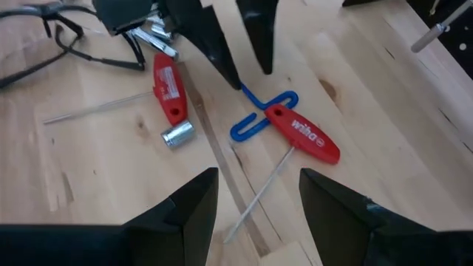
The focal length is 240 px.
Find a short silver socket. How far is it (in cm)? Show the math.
Pixel: (177, 134)
Edges: (166, 142), (193, 127)
Apparent span = sqrt((193 - 166)^2 + (142 - 127)^2) = 31 px
Real span: about 2.6 cm
Distance = focal length * real span / apparent span = 240 * 2.6 / 31 = 20.1 cm
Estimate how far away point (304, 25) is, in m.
0.28
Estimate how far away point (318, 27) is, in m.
0.28
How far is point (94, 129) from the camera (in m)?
0.21
